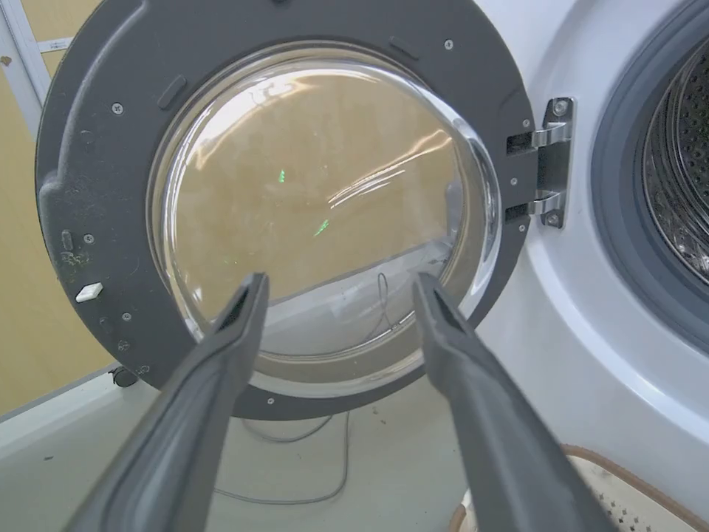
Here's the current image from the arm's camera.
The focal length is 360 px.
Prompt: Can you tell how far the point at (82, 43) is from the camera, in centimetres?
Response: 24.6

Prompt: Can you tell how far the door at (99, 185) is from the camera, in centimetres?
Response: 27.1

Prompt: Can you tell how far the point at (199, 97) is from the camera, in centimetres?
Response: 27.1

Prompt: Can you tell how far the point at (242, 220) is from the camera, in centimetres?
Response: 30.3

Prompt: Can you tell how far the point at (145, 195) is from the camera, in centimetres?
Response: 28.4

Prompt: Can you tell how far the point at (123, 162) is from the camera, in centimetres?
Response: 27.1

